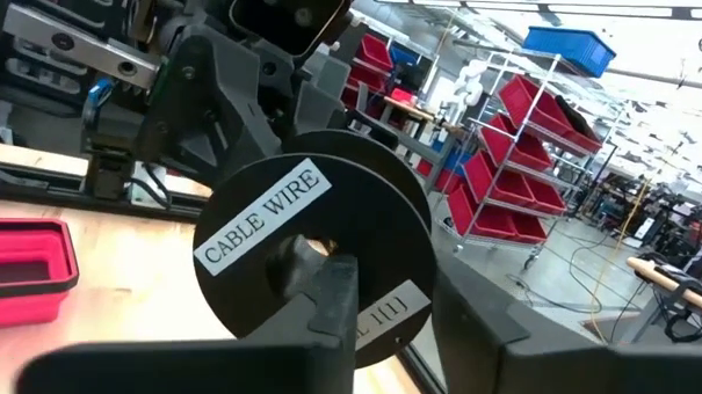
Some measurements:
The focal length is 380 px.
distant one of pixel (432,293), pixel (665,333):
pixel (665,333)
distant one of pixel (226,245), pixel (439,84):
pixel (439,84)
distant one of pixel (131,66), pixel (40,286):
pixel (40,286)
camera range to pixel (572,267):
4025 mm
